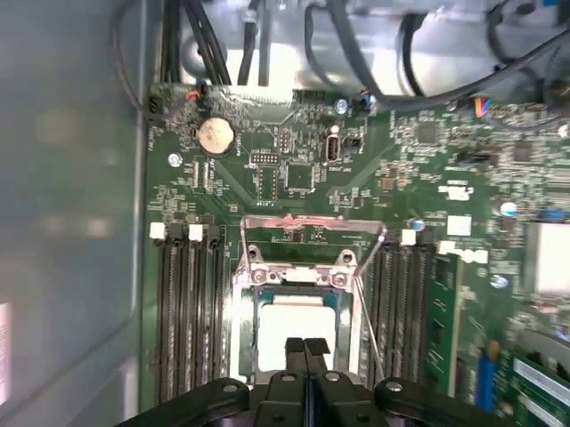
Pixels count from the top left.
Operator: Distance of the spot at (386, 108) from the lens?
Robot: Approx. 208mm
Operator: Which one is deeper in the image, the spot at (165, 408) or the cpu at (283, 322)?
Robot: The cpu at (283, 322)
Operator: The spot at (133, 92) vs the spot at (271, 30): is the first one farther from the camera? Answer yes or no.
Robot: No
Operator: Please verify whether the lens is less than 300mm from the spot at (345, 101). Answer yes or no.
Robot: Yes
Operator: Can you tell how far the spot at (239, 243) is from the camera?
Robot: Approx. 206mm
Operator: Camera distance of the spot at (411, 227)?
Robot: Approx. 209mm
